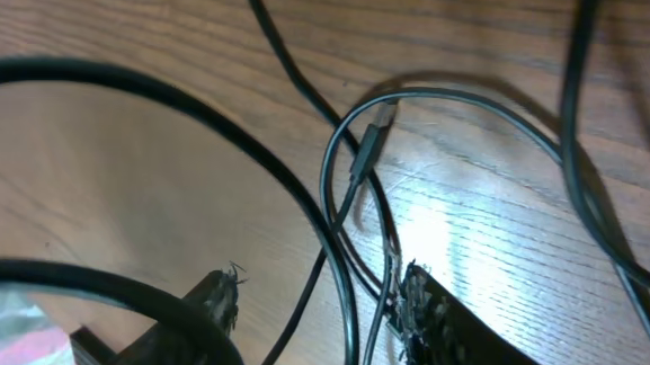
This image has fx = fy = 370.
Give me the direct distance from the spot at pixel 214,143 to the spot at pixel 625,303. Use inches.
9.6
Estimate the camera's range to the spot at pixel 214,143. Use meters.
0.261
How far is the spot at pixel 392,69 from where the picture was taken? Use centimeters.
17.9
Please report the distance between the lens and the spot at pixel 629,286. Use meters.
0.157
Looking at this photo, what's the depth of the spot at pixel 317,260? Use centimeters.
24.6
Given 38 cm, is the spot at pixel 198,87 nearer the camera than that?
yes
